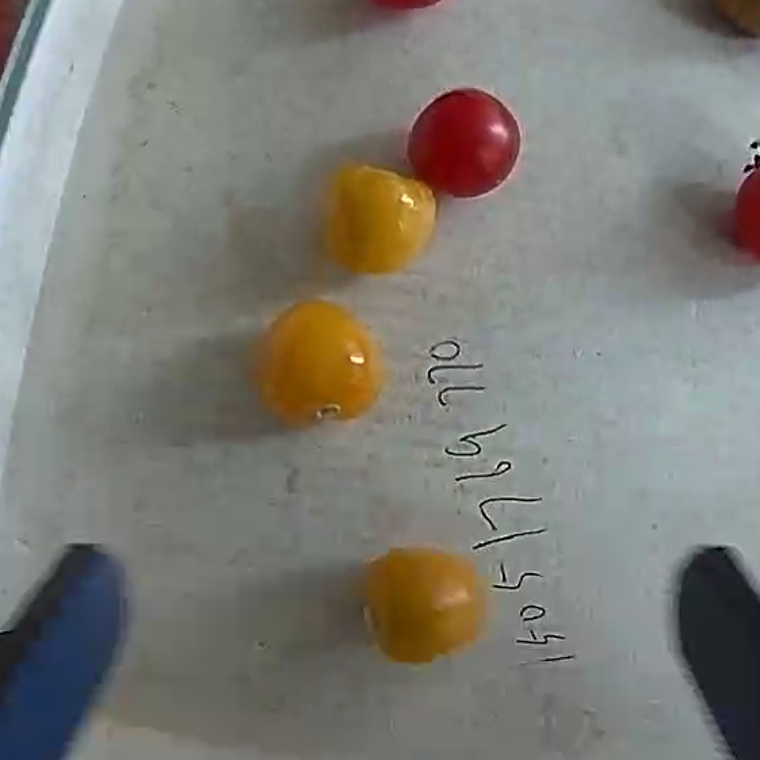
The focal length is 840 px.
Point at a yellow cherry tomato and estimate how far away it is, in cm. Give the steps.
Position in the image: (419, 604)
Edge pixels: (363, 605), (487, 605)
Size in the image = 487 - 363 = 124 px
True size ~ 2.1 cm
Distance = focal length * true size / size in the image = 840 * 2.1 / 124 = 14.2 cm
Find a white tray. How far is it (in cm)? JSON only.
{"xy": [65, 164], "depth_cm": 16.1}
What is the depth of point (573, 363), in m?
0.153
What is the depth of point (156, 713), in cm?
14.1
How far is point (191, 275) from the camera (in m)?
0.157
